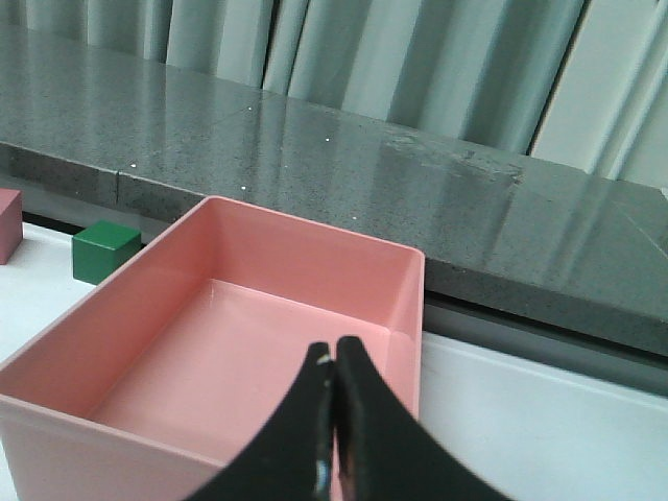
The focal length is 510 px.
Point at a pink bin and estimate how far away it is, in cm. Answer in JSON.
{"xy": [144, 388], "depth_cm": 41.8}
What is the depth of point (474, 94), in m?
0.979
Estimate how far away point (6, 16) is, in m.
1.074
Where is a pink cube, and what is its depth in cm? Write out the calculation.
Position in the image: (10, 197)
Edges: (11, 190), (11, 256)
Size in the image = 256 - 190 = 66 px
True size ~ 7.5 cm
Depth = focal length * true size / size in the image = 510 * 7.5 / 66 = 58.0 cm
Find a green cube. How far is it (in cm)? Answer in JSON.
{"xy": [100, 247], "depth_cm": 52.0}
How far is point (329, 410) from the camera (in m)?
0.085
